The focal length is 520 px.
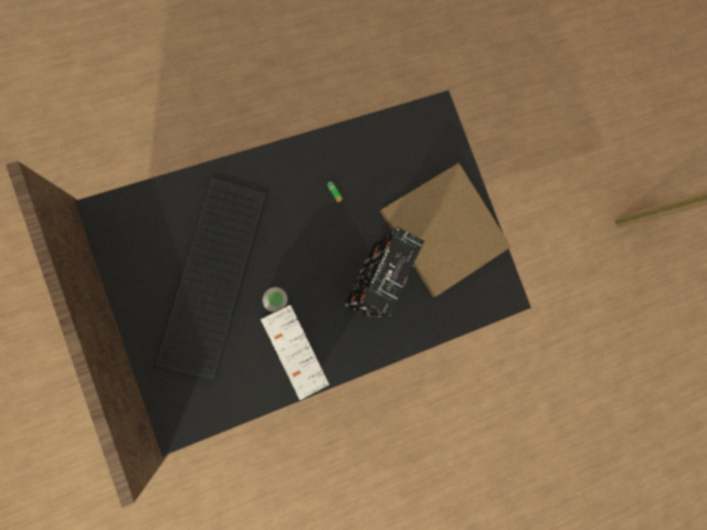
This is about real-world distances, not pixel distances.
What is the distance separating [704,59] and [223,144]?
2141mm

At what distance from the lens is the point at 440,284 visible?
1.219 meters

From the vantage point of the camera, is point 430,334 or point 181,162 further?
point 181,162

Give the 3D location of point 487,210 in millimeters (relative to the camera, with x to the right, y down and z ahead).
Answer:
(327, -133, 1260)

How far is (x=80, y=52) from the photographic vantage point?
6.088 feet

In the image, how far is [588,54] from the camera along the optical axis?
2214mm

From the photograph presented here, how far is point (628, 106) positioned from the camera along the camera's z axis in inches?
87.41

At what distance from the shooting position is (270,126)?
1945 mm

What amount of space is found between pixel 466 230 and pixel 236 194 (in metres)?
0.546

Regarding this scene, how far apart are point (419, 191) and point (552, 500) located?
1.444m

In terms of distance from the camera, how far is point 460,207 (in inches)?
49.14

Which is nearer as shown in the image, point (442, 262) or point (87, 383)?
point (87, 383)

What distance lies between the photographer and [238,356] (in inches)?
45.08

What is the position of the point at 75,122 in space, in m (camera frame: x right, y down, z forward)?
(-0.982, -0.506, 1.828)

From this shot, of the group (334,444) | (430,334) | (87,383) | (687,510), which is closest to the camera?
(87,383)

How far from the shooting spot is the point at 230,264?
45.13 inches

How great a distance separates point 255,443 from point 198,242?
0.958 metres
